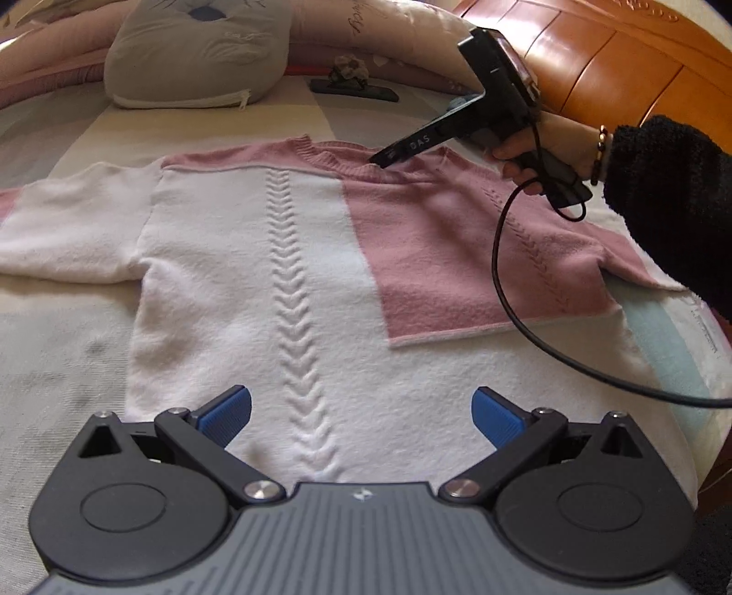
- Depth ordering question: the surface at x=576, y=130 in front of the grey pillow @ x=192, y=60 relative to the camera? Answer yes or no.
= Yes.
